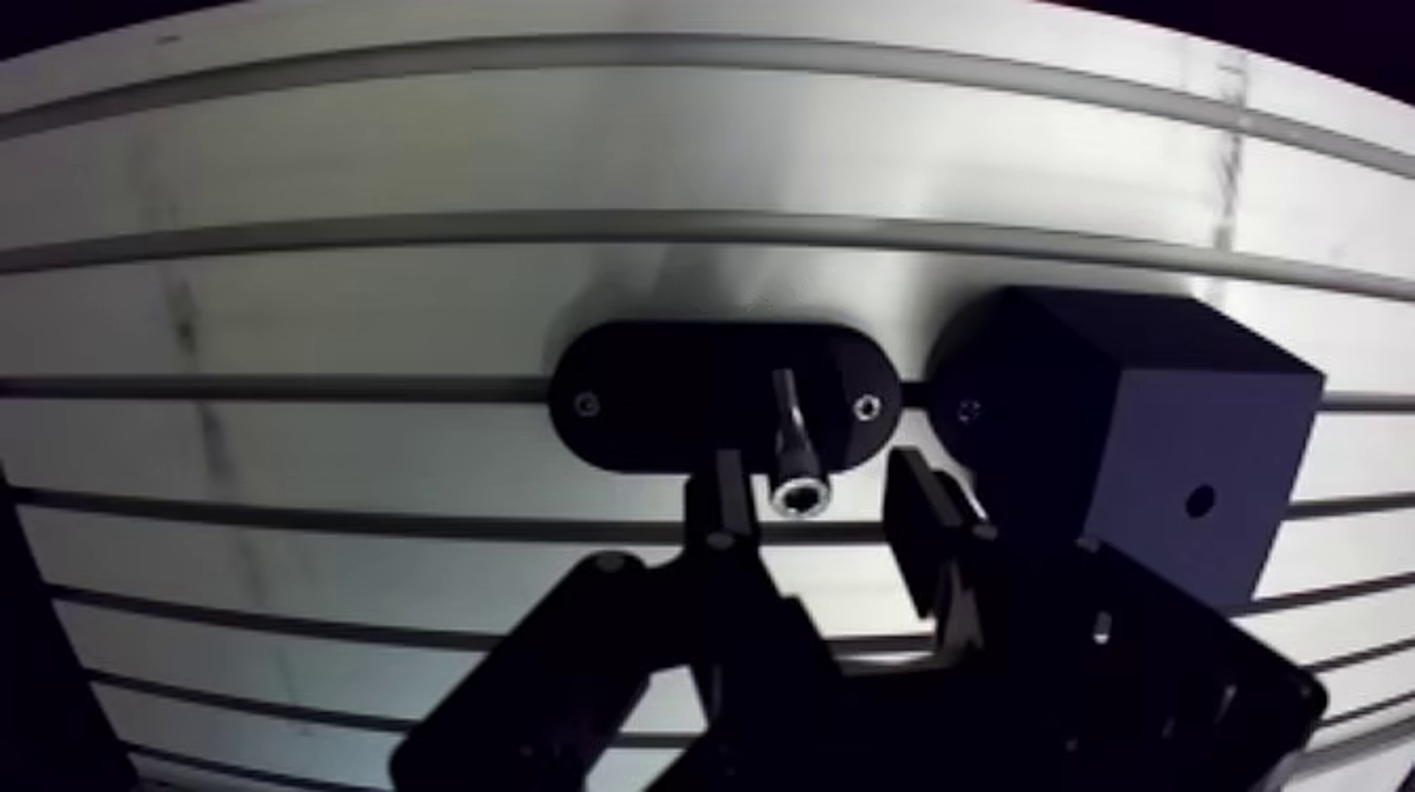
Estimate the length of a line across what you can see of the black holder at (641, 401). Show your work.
Real size ≈ 10.2 cm
Edges: (552, 424), (898, 424)
Size in the image = 898 − 552 = 346 px
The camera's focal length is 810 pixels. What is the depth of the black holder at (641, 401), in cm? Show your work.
Distance = focal length × real size ÷ size in the image = 810 × 10.2 ÷ 346 = 23.9 cm
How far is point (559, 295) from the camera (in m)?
0.231
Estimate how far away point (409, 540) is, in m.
0.264
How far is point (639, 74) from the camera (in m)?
0.206
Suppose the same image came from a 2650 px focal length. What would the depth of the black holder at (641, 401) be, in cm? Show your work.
Distance = focal length × real size ÷ size in the image = 2650 × 10.2 ÷ 346 = 78.1 cm
